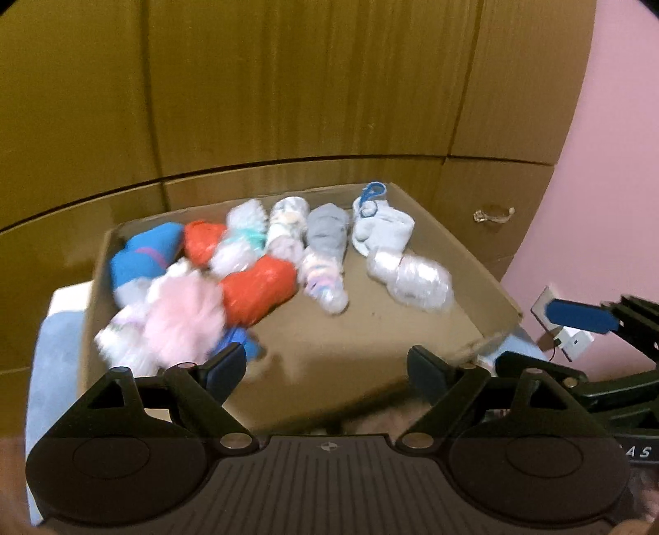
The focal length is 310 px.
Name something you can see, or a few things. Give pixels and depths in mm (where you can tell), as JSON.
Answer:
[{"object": "shallow cardboard box", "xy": [486, 283], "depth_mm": 230}, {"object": "clear-wrapped roll", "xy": [412, 279]}, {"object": "pink wall", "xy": [597, 185]}, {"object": "metal handle", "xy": [479, 216], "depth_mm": 451}]

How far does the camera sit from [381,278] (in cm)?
26.1

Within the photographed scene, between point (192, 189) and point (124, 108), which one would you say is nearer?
point (124, 108)

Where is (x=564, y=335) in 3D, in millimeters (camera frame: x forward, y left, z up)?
(474, -466, -120)

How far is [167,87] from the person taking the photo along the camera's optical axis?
0.617 feet

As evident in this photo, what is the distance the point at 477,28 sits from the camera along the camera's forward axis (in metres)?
0.225

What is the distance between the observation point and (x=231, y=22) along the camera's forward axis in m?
0.170

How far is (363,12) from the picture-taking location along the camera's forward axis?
0.193m

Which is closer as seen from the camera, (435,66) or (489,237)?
(435,66)

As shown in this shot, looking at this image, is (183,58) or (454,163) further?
(454,163)

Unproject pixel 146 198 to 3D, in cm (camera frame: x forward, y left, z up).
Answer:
(24.4, 17.1, 7.1)

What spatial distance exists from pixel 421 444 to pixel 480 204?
18.22 inches

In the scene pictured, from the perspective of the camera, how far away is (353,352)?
0.222 metres

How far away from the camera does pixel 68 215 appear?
0.212 m

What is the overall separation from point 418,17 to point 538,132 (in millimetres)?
298

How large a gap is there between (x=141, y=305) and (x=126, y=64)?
190 millimetres

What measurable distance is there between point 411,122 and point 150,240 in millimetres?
283

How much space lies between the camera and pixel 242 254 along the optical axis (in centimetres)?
23.8
